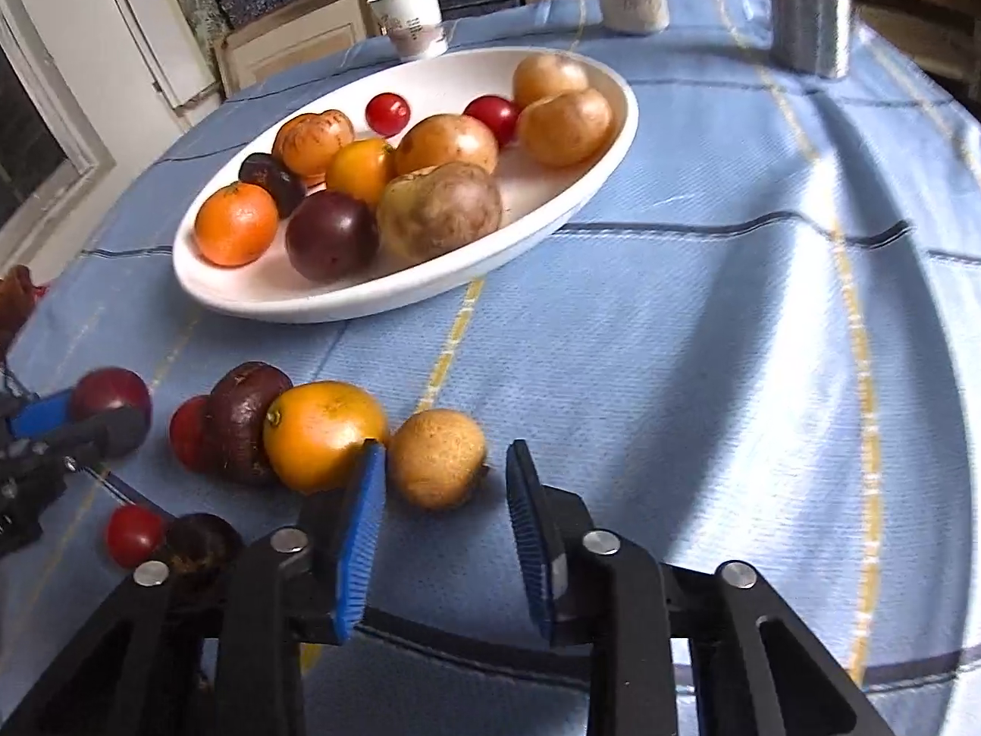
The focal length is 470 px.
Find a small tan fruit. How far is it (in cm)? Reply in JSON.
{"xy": [437, 458], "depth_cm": 11.6}
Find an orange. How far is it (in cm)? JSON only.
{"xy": [324, 434], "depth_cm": 11.9}
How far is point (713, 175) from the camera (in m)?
0.186
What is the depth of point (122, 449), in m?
0.151
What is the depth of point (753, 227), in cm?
15.6
